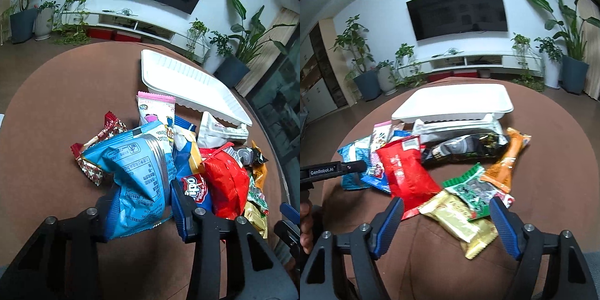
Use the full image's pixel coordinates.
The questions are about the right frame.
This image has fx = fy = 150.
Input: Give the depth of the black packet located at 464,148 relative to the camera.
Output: 218 mm
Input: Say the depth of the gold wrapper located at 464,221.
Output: 152 mm
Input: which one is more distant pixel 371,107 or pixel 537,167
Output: pixel 371,107
